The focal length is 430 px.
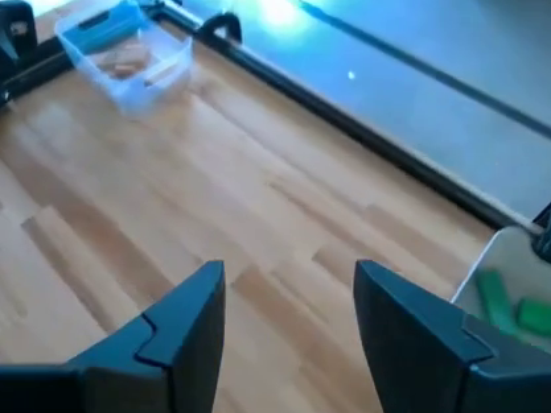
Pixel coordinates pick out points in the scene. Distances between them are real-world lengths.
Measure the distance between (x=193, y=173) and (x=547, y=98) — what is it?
1.987 metres

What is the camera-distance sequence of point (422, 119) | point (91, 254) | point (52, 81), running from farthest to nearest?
point (422, 119) > point (52, 81) > point (91, 254)

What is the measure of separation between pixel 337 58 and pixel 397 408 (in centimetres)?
218.1

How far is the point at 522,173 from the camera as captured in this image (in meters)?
1.726

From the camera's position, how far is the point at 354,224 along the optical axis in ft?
1.776

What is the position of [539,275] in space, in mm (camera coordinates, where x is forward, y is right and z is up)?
(462, 276, -72)

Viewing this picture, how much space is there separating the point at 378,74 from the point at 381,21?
444 millimetres

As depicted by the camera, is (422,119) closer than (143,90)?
No

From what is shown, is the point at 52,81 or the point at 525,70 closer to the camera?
the point at 52,81

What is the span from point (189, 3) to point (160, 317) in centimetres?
264.2

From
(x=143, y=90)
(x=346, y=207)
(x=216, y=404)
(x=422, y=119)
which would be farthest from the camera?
(x=422, y=119)

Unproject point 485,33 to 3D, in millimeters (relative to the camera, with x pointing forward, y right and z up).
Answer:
(2250, 1078, 892)

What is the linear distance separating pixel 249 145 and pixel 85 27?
340mm

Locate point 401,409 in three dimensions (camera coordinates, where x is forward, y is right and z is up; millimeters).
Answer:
(81, 23, -38)

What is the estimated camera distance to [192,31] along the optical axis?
74.6 centimetres

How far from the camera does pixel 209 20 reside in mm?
719

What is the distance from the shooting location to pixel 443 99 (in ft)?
6.426

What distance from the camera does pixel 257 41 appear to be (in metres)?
2.189

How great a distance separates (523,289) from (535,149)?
156.9 centimetres

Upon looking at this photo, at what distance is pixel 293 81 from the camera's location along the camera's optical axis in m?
0.673

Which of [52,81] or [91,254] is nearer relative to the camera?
[91,254]

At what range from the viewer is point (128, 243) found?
0.518 metres

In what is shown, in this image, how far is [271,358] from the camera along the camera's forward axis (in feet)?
1.467
